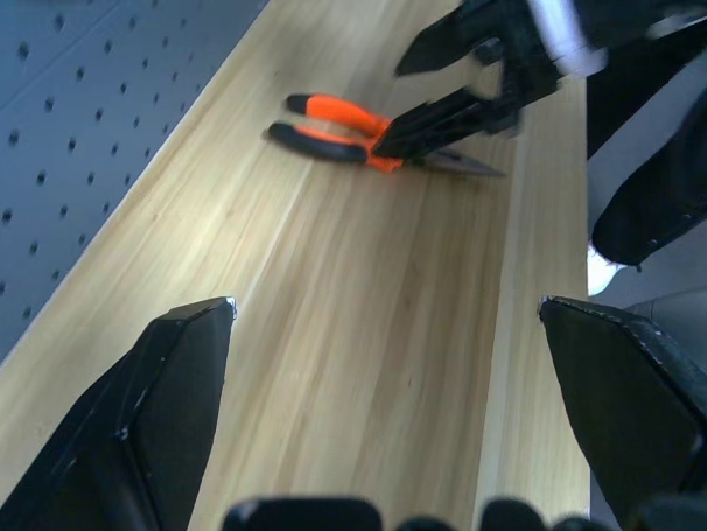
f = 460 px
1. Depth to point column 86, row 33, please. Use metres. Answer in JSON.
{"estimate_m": 0.210}
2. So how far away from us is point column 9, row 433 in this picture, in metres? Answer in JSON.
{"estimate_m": 0.202}
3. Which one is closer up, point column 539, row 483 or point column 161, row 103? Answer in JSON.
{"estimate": "point column 539, row 483"}
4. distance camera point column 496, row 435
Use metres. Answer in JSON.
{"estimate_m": 0.227}
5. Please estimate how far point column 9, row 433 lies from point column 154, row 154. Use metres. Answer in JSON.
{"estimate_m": 0.174}
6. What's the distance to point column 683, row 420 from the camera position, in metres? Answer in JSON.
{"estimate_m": 0.063}
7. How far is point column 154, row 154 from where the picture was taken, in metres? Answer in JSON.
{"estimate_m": 0.292}
